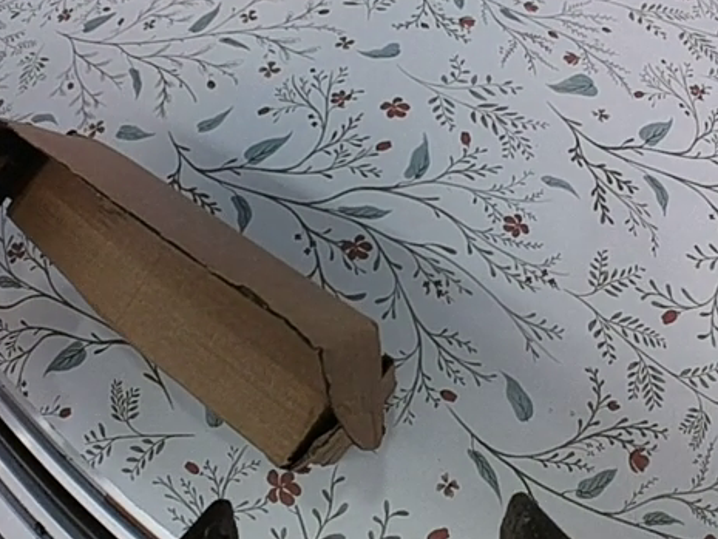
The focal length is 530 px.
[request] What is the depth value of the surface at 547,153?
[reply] 295 millimeters
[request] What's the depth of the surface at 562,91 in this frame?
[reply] 310 millimeters
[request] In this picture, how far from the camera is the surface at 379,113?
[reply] 315 millimeters
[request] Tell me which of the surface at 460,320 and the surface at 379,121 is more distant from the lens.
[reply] the surface at 379,121
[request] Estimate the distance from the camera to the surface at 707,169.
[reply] 282 millimeters
